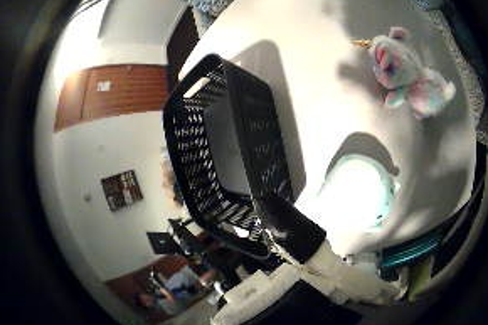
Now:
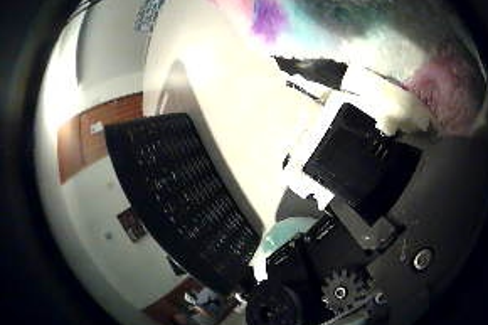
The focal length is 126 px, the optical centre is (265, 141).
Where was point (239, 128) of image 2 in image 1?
[322, 100]
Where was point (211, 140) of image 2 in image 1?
[287, 106]
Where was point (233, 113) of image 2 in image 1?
[319, 90]
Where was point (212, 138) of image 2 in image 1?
[290, 105]
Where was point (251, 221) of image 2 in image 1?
[295, 181]
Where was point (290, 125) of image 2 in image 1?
[357, 104]
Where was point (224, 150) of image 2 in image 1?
[299, 114]
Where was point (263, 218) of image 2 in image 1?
[311, 175]
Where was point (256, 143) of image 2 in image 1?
[332, 112]
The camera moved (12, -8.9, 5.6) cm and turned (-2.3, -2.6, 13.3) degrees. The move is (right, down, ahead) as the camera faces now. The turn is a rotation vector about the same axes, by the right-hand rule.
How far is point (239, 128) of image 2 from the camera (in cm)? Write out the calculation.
Match in image 1: (322, 100)
Lens distortion: small
With the camera's turn undone = (322, 100) rotated by (2.3, 2.6, -13.3) degrees = (318, 80)
Parallax in x = 318 - 239 = 79 px
Pixels from centre = 318 - 265 = 53 px
Depth = (focal length * move right - pixels from centre * move ahead) / parallax = (126 * 12 - 53 * 5.6) / 79 = (1512 - 296.8) / 79 = 1215.2 / 79 = 15.4 cm
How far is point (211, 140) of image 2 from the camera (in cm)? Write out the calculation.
Match in image 1: (287, 106)
Lens distortion: small
With the camera's turn undone = (287, 106) rotated by (2.3, 2.6, -13.3) degrees = (284, 95)
Parallax in x = 284 - 211 = 73 px
Pixels from centre = 284 - 265 = 19 px
Depth = (focal length * move right - pixels from centre * move ahead) / parallax = (126 * 12 - 19 * 5.6) / 73 = (1512 - 106.4) / 73 = 1405.6 / 73 = 19.3 cm
